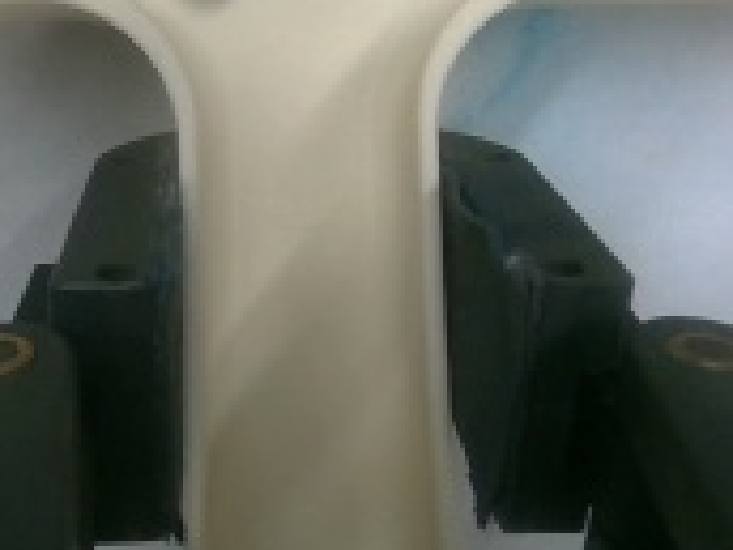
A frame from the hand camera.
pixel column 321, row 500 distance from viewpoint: 10 cm
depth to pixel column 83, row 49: 10 cm
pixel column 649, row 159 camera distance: 11 cm
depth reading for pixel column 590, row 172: 11 cm
